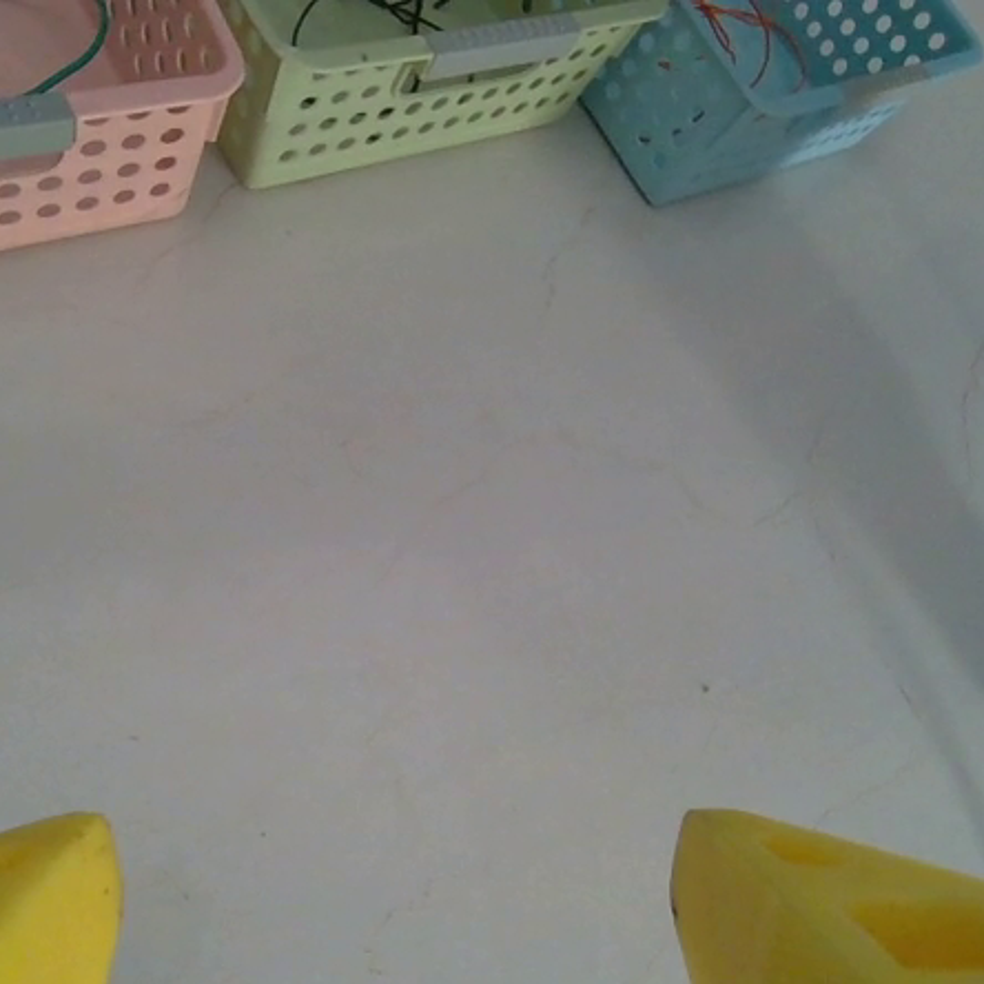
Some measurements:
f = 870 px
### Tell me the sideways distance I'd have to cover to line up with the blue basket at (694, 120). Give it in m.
0.143 meters right

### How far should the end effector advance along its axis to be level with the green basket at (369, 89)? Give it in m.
0.315 meters

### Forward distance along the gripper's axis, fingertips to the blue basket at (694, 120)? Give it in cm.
38.2 centimeters

